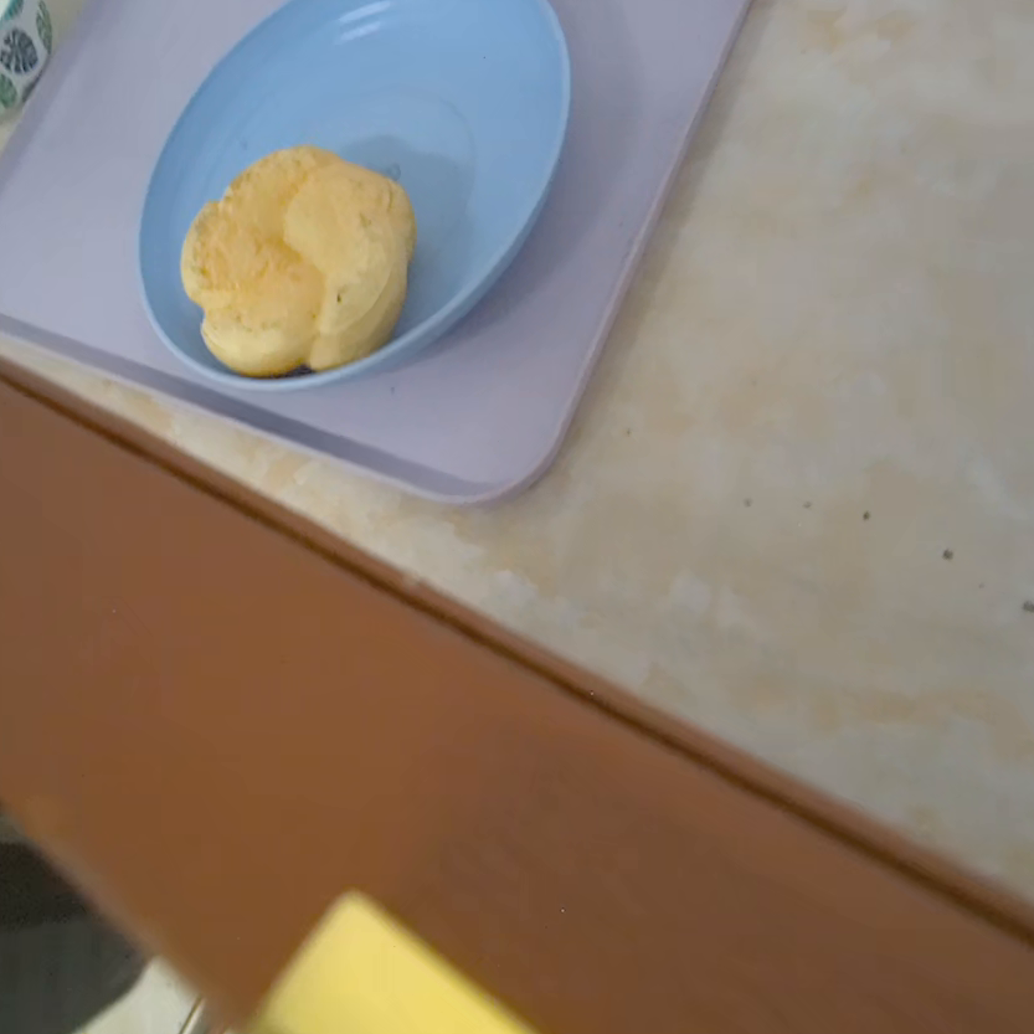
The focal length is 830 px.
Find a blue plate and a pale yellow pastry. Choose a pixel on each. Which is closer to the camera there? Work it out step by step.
Blue plate: pixel (410, 66), depth ≈ 35.9 cm
Pale yellow pastry: pixel (303, 246), depth ≈ 31.2 cm
Compare the depths: 31.2 < 35.9
Answer: pale yellow pastry
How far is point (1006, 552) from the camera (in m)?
0.228
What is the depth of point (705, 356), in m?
0.277
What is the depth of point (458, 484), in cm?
29.6
